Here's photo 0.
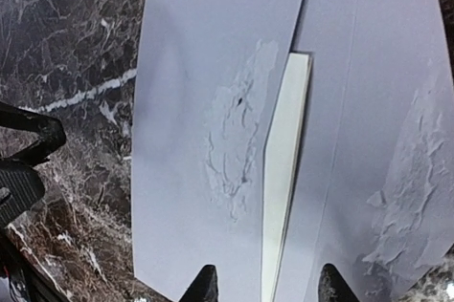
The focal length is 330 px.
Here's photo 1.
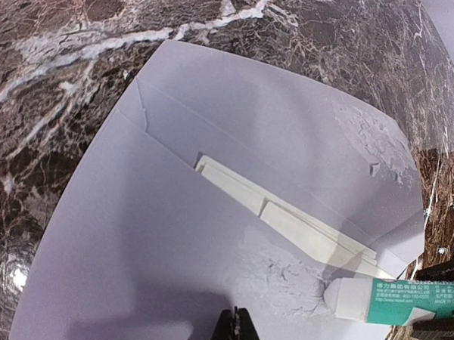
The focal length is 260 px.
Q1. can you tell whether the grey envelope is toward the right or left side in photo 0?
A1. right

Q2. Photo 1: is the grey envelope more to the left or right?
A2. left

